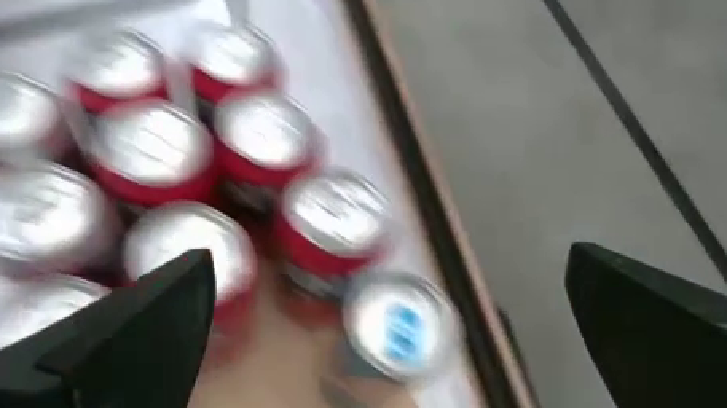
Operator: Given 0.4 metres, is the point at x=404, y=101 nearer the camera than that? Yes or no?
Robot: No
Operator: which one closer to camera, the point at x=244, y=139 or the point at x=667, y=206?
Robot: The point at x=244, y=139
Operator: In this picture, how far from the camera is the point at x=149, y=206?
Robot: 0.281 metres
